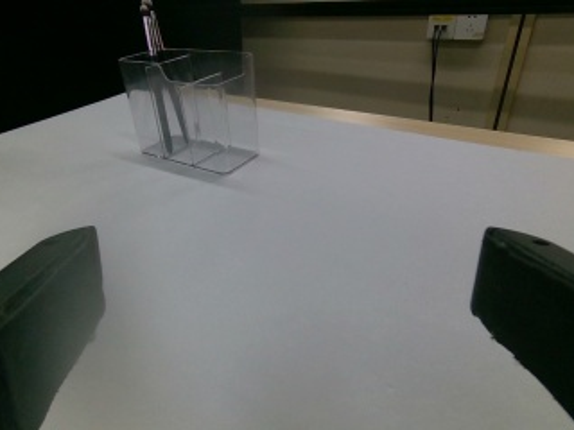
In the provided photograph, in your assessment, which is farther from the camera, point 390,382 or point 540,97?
point 540,97

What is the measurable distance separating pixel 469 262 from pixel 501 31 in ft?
4.245

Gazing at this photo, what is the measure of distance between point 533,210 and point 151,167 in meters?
0.332

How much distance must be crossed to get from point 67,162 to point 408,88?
4.334 ft

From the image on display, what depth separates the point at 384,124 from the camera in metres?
0.515

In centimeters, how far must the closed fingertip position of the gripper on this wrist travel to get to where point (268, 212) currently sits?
19.6

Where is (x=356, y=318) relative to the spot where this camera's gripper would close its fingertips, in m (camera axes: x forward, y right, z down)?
(0.100, 0.038, 0.049)

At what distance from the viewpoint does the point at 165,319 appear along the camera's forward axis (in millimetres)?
215

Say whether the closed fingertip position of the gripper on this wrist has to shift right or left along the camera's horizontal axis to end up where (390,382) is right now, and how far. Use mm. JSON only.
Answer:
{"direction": "right", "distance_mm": 47}

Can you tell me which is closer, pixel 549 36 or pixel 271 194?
pixel 271 194

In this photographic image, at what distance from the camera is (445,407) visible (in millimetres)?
169

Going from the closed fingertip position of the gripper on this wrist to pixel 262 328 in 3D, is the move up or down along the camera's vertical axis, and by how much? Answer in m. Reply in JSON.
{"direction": "down", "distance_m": 0.054}

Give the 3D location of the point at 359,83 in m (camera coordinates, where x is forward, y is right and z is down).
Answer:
(1.541, 0.278, -0.513)

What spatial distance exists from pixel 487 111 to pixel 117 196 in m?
1.379

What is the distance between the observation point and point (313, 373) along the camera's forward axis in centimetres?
18.4

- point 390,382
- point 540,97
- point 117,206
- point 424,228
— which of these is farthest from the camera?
point 540,97

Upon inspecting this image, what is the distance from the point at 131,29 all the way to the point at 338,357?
1.037 meters

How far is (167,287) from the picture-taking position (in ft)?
0.779

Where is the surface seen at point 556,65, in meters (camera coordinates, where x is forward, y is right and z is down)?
(1.243, 0.808, -0.452)

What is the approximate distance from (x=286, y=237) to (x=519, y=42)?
1327mm

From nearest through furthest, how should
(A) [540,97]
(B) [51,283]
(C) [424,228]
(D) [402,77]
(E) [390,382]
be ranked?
(B) [51,283], (E) [390,382], (C) [424,228], (A) [540,97], (D) [402,77]

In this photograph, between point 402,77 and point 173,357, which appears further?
point 402,77

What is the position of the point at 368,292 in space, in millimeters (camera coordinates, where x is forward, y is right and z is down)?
(229, 46, 45)

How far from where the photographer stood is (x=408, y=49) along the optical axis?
1.402 meters

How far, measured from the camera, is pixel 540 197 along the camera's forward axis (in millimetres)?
308

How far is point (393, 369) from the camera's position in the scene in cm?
18.6

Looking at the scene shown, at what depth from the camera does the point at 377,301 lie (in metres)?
0.223
